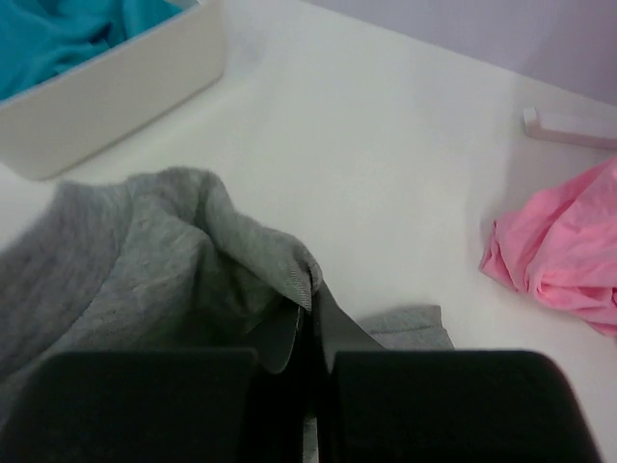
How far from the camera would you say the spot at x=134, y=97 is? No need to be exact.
38 centimeters
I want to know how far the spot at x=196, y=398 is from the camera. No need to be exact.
4 centimeters
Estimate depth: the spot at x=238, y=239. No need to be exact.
15 centimeters
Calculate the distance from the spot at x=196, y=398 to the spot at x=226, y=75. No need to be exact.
51 centimeters
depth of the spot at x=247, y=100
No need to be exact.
47 centimeters
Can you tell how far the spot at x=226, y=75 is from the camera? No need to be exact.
48 centimeters
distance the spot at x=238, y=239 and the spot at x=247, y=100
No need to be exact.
36 centimeters
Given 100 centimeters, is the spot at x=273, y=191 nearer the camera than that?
yes
